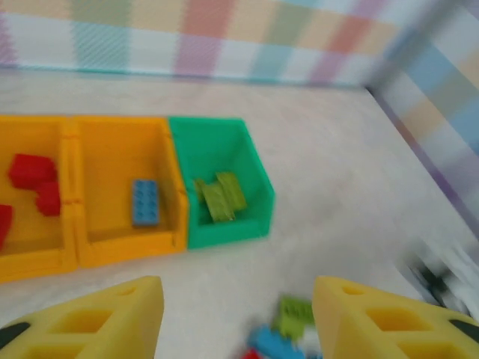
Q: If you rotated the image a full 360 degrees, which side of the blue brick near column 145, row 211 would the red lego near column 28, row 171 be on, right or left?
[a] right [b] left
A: b
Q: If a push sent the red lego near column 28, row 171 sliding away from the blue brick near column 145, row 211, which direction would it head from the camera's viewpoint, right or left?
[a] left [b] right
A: a
